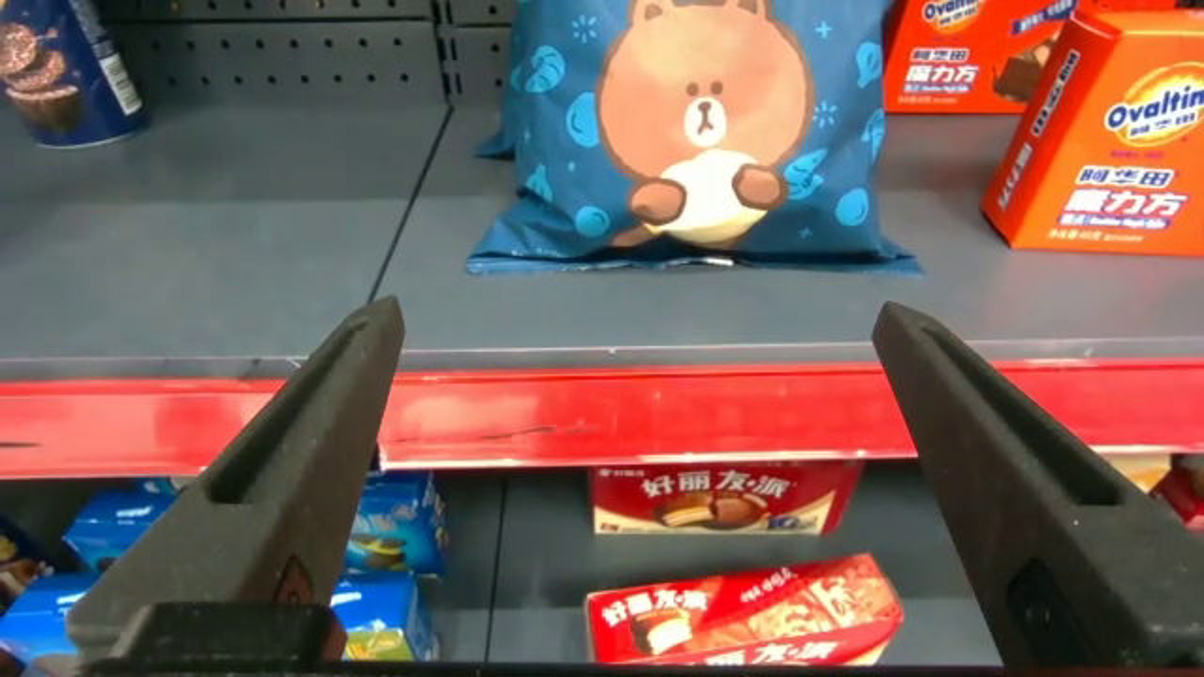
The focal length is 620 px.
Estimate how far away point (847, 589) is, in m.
0.485
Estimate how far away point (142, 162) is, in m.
0.396
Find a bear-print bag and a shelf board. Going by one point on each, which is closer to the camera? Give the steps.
Bear-print bag: pixel (700, 119), depth ≈ 24.9 cm
Shelf board: pixel (561, 563), depth ≈ 61.1 cm
Comparison: 24.9 < 61.1
Closer: bear-print bag
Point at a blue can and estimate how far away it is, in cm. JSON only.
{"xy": [68, 87], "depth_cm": 38.8}
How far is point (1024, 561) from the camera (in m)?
0.080
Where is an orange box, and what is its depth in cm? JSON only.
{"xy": [1097, 185], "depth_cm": 28.2}
